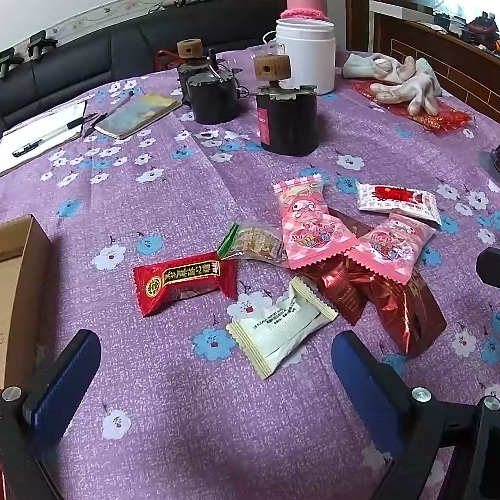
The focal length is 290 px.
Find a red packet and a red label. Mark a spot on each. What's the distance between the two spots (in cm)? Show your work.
Red packet: pixel (183, 282), depth ≈ 17.1 cm
Red label: pixel (387, 194), depth ≈ 20.0 cm
Difference in the image plane ≈ 16.9 cm
Depth difference = 20.0 − 17.1 = 2.9 cm
Straight-line distance = √(difference in the image plane² + depth difference²) = √(16.9² + 2.9²) = 17.1 cm
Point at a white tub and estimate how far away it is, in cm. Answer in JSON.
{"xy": [304, 55], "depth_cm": 30.7}
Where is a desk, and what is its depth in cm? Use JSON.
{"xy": [172, 432], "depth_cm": 13.0}
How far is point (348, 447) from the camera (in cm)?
11.1
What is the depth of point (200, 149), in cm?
27.9
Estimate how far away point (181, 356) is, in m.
0.16
